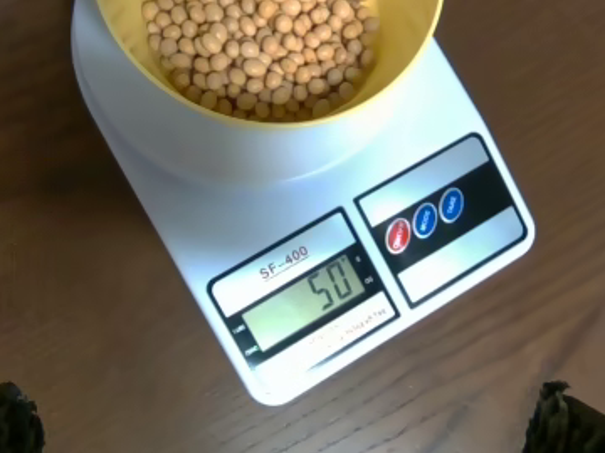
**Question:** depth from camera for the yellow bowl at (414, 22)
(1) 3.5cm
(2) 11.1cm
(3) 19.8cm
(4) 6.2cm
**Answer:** (3)

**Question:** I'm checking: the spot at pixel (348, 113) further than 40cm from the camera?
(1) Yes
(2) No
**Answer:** (2)

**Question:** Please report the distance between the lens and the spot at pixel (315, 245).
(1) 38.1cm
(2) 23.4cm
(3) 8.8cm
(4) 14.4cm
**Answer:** (2)

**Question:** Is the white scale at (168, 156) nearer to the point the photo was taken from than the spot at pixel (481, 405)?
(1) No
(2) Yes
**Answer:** (2)

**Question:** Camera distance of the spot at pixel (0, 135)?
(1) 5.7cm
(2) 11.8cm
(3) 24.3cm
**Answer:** (3)

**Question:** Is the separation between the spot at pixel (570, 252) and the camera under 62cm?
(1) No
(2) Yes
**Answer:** (2)

